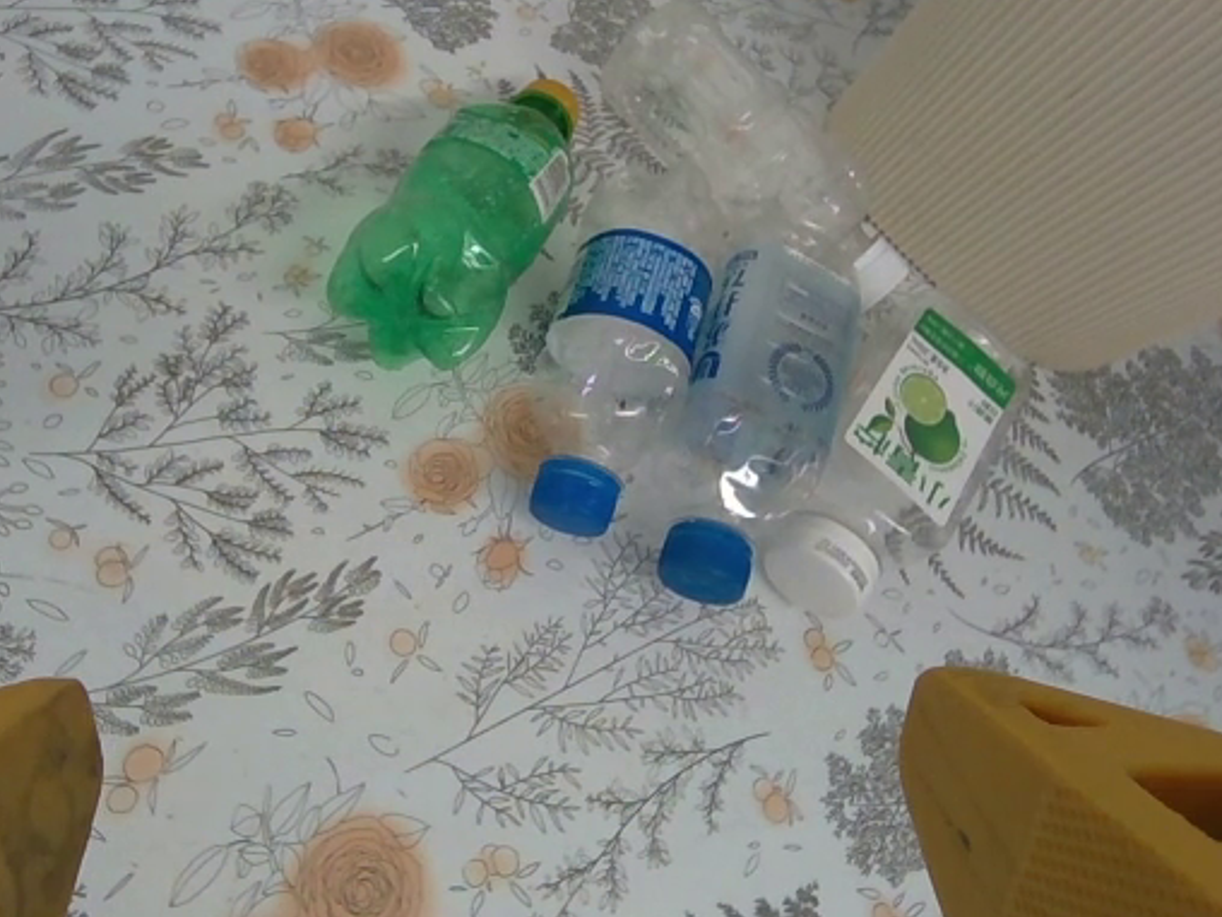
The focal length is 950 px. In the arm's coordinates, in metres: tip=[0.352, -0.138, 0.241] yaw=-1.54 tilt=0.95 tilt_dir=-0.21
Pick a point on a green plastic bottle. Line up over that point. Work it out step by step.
Green plastic bottle: pixel (455, 234)
Going straight down, the gripper lands at: (278, 807)
Offset right in the picture: about 0.039 m
Offset up in the picture: about 0.177 m
Picture right, in the arm's axes = (cos(yaw), sin(yaw)) = (cos(-1.54), sin(-1.54)) = (0.031, -1.000)
Picture up, in the arm's axes = (-sin(yaw), cos(yaw)) = (1.000, 0.031)
Move = offset right * picture right + offset up * picture up = 0.039 * (0.031, -1.000) + 0.177 * (1.000, 0.031) = (0.178, -0.034) m
Target = tip + move = (0.352, -0.138) + (0.178, -0.034) = (0.530, -0.172) m
Distance to move = sqrt(0.178^2 + (-0.034)^2) = 0.181 m
Lined up before moving (within 0.02 m)? 0.181 >= 0.02, so no
